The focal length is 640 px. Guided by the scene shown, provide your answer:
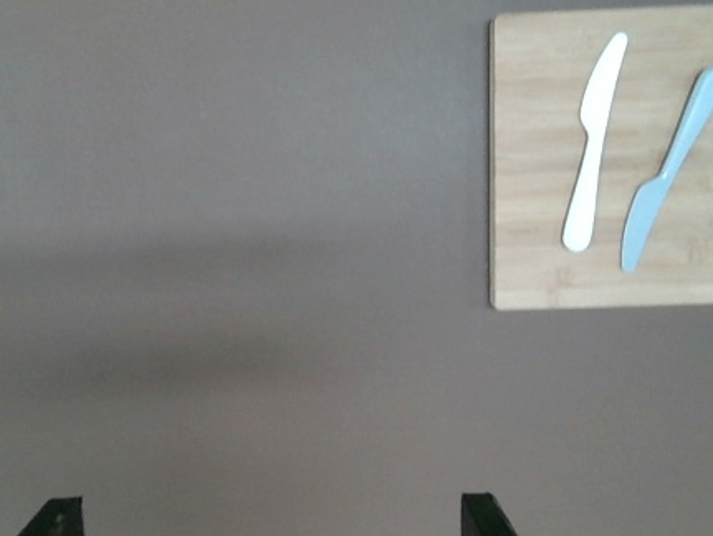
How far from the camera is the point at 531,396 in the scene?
22.48 inches

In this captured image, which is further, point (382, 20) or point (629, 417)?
point (629, 417)

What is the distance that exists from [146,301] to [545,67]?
0.384m

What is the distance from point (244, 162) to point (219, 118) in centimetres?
4.2

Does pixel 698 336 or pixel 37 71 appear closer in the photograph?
pixel 37 71

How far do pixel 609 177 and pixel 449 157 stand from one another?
130mm

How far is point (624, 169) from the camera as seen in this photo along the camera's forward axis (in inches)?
20.99

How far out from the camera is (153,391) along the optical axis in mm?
559

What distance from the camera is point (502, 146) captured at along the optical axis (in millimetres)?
527

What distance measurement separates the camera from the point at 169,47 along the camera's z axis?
516 mm

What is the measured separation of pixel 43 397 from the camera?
55.6cm

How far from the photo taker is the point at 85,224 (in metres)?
0.535

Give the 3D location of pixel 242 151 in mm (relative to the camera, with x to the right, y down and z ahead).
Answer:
(-96, -98, 531)

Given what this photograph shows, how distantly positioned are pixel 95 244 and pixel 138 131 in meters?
0.104

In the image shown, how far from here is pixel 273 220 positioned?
54.1cm

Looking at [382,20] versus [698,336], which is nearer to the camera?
[382,20]

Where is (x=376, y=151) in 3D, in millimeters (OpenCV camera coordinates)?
(16, -97, 536)

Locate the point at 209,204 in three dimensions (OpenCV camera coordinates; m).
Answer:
(-0.125, -0.054, 0.537)

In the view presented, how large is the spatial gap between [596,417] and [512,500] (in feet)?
0.347

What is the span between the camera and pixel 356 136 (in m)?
0.533

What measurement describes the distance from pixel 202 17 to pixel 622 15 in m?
0.334
